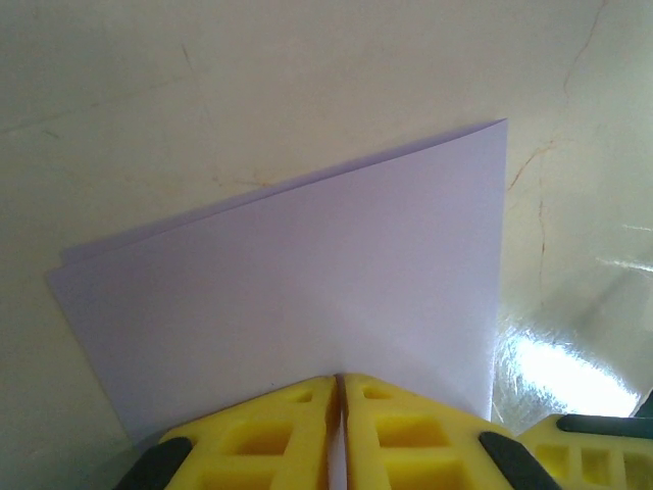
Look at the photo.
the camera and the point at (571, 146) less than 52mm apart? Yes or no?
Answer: No
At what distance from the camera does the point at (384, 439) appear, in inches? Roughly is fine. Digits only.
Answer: 3
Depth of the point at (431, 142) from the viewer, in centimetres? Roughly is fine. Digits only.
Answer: 9
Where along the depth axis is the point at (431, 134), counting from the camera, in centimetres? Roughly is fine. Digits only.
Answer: 9
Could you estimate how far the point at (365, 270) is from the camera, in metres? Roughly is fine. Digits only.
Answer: 0.09
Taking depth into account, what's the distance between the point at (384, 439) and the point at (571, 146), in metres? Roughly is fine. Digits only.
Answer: 0.11
